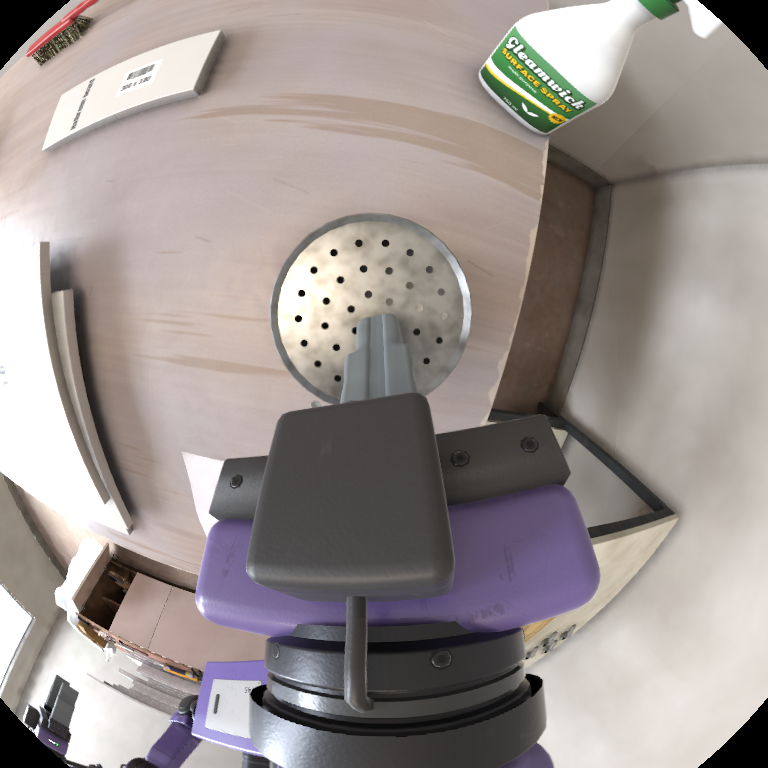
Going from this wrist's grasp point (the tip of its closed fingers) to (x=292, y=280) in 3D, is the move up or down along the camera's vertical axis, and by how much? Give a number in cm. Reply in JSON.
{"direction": "up", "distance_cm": 3.0}

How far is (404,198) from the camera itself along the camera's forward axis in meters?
0.240

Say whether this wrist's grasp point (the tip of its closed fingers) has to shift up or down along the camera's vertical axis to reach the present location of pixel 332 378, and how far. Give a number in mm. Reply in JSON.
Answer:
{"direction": "down", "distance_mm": 21}

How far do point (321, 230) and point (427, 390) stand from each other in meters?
0.107

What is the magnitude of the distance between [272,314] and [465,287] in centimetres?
10.6

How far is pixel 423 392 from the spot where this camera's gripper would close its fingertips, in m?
0.042

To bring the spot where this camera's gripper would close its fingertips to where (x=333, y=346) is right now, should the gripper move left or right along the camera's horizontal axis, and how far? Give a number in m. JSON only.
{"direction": "left", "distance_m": 0.028}

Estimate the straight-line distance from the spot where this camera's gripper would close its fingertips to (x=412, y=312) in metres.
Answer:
0.022

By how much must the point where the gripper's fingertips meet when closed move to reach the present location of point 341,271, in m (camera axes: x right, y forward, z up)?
(-0.021, -0.009, 0.034)

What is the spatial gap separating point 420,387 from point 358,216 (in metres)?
0.102

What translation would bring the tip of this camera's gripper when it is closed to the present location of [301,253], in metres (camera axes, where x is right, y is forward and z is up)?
(-0.042, -0.015, 0.044)

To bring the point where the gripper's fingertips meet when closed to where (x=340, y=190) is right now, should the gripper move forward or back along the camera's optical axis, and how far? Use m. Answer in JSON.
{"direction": "forward", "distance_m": 0.076}

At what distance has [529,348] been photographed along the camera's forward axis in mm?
1109

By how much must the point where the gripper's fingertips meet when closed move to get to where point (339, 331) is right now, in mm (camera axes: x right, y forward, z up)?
(-23, 2, 4)

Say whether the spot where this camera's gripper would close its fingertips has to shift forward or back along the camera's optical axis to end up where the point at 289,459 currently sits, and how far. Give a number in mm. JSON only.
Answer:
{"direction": "back", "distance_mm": 107}

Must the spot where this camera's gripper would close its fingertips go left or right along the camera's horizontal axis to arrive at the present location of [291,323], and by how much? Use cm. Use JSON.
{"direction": "left", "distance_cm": 4.9}

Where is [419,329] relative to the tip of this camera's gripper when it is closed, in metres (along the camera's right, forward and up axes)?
(0.022, 0.016, 0.008)

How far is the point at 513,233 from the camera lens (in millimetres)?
258

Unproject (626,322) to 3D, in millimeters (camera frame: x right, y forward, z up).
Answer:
(855, 795, 217)

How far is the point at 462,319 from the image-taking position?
16.2cm
